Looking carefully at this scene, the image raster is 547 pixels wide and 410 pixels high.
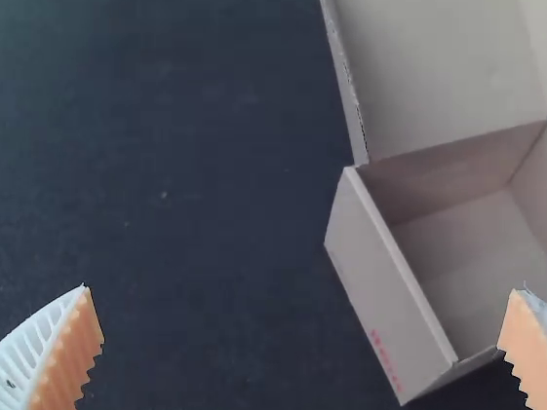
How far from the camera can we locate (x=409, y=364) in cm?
28.6

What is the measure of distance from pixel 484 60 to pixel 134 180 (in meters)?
0.264

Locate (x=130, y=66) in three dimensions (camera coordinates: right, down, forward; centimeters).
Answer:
(-13.2, -12.6, 46.1)

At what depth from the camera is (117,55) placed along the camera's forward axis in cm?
46.9

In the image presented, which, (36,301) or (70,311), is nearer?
(70,311)

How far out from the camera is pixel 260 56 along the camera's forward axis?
478 millimetres

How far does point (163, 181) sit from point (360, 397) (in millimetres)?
208

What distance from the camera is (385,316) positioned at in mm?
301

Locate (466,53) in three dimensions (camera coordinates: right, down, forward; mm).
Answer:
(122, -98, 312)

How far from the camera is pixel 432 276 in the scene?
36.3 centimetres

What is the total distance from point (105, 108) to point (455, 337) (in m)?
0.330

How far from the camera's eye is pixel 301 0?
53.7 cm

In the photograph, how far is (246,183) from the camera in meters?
0.397

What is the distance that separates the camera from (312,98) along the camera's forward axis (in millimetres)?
452

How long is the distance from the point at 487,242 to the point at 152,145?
26.9cm

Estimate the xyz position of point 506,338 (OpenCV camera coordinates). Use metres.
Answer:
(0.058, 0.034, 0.121)

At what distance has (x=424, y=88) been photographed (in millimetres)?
305

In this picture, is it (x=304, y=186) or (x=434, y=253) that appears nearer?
(x=434, y=253)

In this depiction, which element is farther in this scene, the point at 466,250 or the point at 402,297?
the point at 466,250

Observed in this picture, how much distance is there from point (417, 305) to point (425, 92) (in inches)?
5.09

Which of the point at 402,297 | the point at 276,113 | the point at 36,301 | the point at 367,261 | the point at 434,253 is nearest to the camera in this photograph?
the point at 402,297

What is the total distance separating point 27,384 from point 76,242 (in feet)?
0.926

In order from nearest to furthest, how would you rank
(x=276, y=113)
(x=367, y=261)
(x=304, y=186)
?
1. (x=367, y=261)
2. (x=304, y=186)
3. (x=276, y=113)
